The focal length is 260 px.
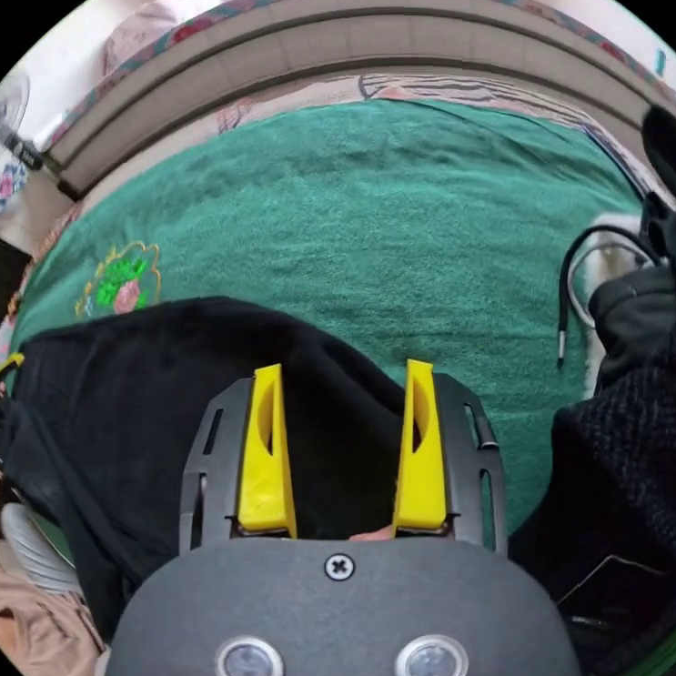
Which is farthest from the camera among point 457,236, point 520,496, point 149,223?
point 149,223

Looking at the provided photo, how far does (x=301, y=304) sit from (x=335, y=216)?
0.237 metres

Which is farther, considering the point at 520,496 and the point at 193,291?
the point at 193,291

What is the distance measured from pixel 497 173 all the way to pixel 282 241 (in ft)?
1.967

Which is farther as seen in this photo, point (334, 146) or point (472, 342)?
point (334, 146)

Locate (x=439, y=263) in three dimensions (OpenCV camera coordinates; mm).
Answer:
(203, -155, 488)

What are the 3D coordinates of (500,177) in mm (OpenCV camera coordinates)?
(426, -448, 542)

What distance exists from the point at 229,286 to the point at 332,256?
0.785 ft

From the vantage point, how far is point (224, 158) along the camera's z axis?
2.493 ft

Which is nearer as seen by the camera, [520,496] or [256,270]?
[520,496]

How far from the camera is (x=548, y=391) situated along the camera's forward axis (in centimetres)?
37.3

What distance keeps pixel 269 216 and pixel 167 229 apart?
413mm

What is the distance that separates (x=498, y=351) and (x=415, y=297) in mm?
185

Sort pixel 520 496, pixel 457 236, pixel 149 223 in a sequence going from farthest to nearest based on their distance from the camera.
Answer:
1. pixel 149 223
2. pixel 457 236
3. pixel 520 496

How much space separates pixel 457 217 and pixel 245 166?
65.9 cm

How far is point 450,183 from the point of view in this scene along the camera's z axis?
557 mm

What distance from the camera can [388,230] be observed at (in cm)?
53.3

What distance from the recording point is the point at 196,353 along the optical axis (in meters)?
0.513

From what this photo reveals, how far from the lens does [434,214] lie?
53.1cm

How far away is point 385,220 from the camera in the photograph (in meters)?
0.544

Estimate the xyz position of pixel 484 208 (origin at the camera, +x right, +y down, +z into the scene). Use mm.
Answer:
(339, -318, 516)

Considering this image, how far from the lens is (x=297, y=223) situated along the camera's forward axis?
58.2 centimetres

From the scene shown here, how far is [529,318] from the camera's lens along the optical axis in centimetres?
42.2
